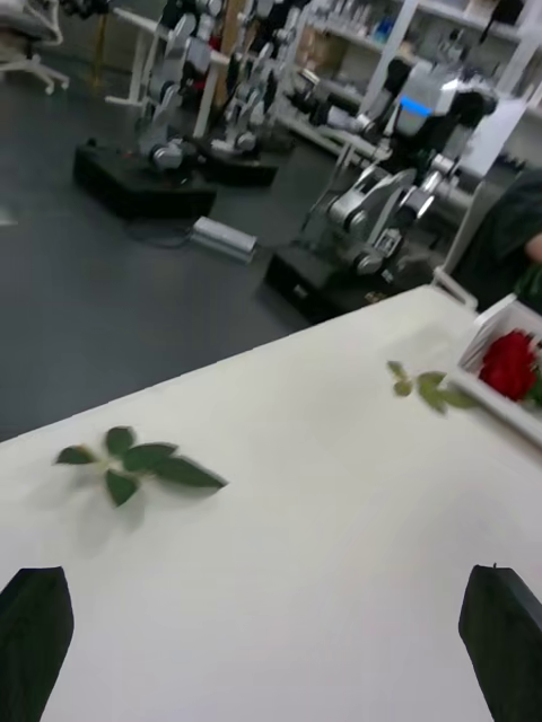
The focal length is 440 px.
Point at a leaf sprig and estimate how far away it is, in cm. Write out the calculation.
Position in the image: (429, 387)
Opposite edges: (391, 371), (473, 407)
Size in pixels = √((473 - 391)² + (407 - 371)²) = 90 px
Physical size ≈ 14.9 cm
Distance from the camera = focal length × physical size / size in pixels = 440 × 14.9 / 90 = 72.8 cm
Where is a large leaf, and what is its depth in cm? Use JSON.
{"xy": [119, 487], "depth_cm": 37.0}
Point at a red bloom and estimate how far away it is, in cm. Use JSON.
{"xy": [510, 364], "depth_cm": 73.2}
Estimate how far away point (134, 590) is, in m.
0.341
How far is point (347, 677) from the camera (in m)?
0.343
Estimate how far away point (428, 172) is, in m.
2.066
